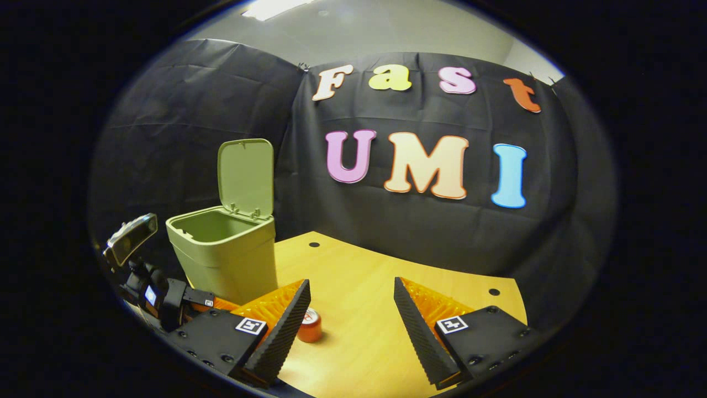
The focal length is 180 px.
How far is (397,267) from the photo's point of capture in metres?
0.719

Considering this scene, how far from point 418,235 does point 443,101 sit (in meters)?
0.735

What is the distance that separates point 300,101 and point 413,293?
4.683 feet

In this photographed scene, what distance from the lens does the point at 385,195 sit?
32.58 inches

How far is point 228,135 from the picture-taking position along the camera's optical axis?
31.36 inches

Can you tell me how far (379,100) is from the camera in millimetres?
766

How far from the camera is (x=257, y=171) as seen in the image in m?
0.337

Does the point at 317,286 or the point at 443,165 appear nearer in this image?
the point at 317,286

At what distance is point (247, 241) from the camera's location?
272 mm

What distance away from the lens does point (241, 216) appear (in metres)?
0.375

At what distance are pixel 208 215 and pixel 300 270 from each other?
40.7 cm

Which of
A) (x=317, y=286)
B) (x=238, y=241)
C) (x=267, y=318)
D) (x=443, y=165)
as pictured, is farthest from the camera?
(x=443, y=165)

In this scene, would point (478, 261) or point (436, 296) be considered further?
point (478, 261)

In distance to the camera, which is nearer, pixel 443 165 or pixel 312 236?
pixel 443 165

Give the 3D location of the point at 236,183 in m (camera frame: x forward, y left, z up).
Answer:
(0.357, 0.255, 0.086)

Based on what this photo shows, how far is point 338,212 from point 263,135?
76.6 centimetres

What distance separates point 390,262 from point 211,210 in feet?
2.332

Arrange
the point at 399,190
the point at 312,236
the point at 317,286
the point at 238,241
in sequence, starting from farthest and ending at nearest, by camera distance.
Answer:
the point at 312,236 → the point at 399,190 → the point at 317,286 → the point at 238,241

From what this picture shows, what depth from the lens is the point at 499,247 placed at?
0.563 metres

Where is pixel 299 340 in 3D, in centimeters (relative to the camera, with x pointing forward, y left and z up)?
(31.3, 10.9, -32.5)

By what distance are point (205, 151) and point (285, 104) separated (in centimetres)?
70.9

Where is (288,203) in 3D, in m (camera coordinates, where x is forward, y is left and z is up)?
(1.169, 0.387, 0.098)

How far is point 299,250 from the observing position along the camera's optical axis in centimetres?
81.7
